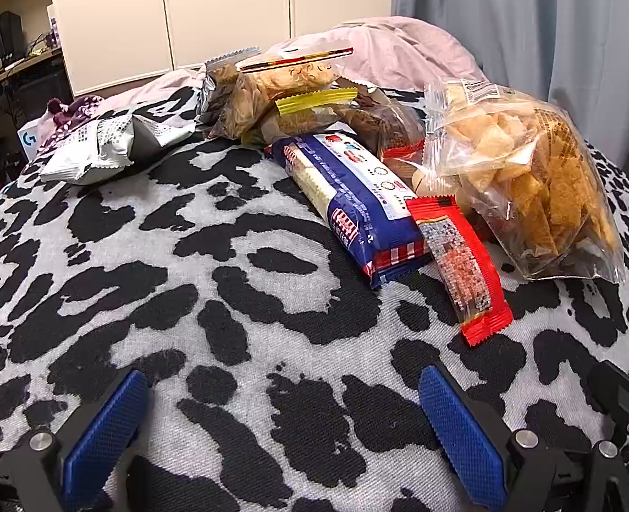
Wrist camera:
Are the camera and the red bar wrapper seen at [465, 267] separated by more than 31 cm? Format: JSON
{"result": false}

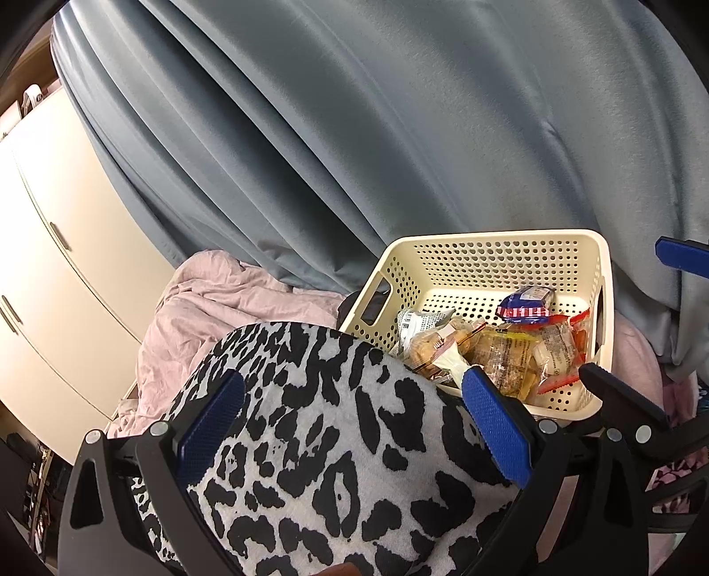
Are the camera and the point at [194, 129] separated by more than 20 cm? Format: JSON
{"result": true}

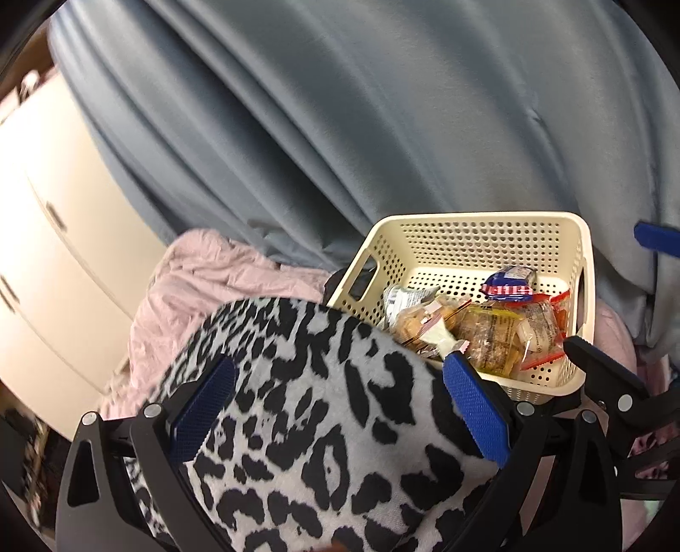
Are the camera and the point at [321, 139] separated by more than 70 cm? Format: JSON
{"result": false}

